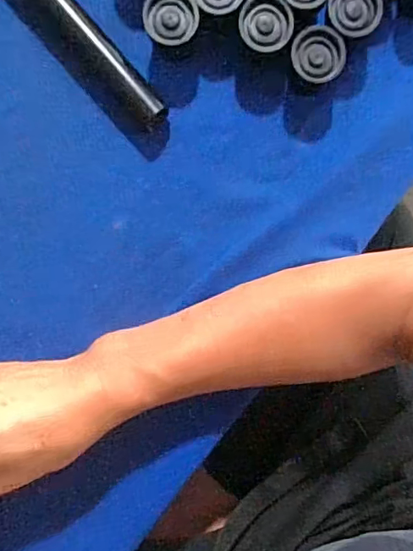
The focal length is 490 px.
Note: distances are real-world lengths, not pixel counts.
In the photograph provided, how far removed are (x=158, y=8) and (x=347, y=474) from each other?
1.345 ft

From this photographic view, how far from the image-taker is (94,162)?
1.234 feet

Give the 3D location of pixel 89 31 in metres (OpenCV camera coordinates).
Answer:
(-0.076, -0.158, 0.354)

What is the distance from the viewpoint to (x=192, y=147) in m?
0.368

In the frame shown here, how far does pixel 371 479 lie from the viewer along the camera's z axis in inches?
17.29

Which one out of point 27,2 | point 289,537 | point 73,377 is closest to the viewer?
point 73,377

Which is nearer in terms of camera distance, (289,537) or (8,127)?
(8,127)

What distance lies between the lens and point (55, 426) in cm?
28.8

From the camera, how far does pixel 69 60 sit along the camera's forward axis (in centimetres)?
36.7

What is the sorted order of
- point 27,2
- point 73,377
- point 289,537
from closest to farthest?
1. point 73,377
2. point 27,2
3. point 289,537

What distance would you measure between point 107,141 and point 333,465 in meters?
0.347

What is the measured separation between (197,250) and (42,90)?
6.16 inches

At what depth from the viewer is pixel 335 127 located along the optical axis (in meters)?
0.367

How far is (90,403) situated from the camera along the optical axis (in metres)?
0.299

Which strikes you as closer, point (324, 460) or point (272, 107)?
point (272, 107)

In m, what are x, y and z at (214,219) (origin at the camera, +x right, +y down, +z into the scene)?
(0.007, -0.037, 0.367)

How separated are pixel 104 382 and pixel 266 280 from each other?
0.123m

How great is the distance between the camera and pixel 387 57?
14.40 inches

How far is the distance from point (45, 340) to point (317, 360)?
0.670 feet

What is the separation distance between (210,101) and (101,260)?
0.458 ft

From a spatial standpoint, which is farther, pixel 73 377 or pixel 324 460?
pixel 324 460

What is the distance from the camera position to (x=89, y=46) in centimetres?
35.6

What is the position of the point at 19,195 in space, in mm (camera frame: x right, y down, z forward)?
(-137, -54, 379)
